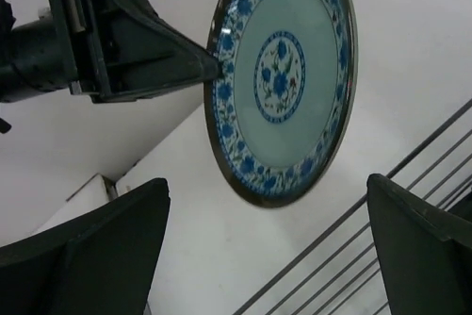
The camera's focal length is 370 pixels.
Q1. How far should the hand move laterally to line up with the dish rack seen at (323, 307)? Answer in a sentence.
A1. To be in line with the dish rack, the fingertips should slide 0.055 m to the right.

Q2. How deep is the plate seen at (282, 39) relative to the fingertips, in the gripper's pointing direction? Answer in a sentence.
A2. In the gripper's forward direction, the gap from the tips to the plate measures 0.100 m.

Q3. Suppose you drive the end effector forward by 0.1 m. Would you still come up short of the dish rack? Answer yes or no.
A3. no

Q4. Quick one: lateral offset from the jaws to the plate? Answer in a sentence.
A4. The TCP must translate sideways to align with the plate, by 0.006 m to the right.

